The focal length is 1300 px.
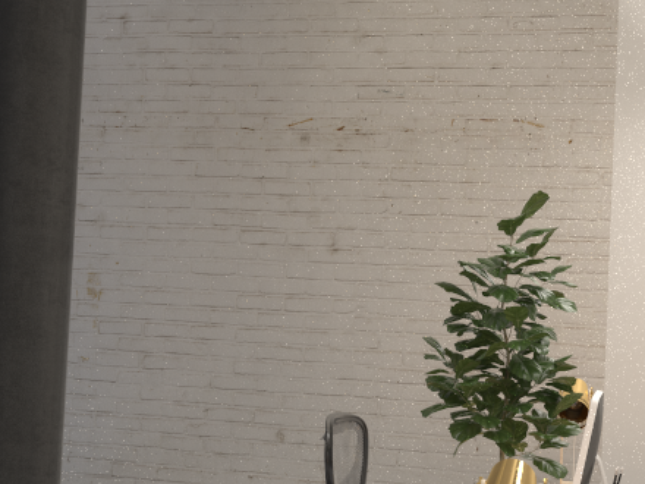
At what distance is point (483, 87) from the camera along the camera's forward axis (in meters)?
5.86

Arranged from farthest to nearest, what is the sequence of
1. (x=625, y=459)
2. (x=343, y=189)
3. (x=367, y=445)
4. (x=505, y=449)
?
1. (x=343, y=189)
2. (x=625, y=459)
3. (x=367, y=445)
4. (x=505, y=449)

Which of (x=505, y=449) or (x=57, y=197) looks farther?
(x=57, y=197)

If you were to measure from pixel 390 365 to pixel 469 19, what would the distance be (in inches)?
63.3

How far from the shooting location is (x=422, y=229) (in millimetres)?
5892

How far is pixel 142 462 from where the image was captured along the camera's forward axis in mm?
6150

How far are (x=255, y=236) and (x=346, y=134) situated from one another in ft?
2.10

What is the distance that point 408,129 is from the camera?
5934 millimetres

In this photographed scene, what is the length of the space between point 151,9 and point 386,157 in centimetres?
137

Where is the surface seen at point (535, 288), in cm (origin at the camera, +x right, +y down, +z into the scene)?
(58, 13, 352)

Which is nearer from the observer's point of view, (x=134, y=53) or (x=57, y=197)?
(x=57, y=197)

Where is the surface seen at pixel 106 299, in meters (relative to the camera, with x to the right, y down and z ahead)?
(-1.04, 0.28, 6.24)

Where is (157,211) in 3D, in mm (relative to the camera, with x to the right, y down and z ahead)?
(-789, -143, 6206)

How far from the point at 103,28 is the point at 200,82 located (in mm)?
577

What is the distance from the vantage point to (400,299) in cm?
590

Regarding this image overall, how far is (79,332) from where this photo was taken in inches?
247

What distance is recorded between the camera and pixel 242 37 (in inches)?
242

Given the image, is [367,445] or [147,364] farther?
[147,364]

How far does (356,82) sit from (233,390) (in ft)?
5.05

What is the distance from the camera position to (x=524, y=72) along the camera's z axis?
5824mm

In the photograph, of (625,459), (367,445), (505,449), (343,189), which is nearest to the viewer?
(505,449)

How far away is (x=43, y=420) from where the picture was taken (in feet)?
16.2

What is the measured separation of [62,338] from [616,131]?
2.54 meters
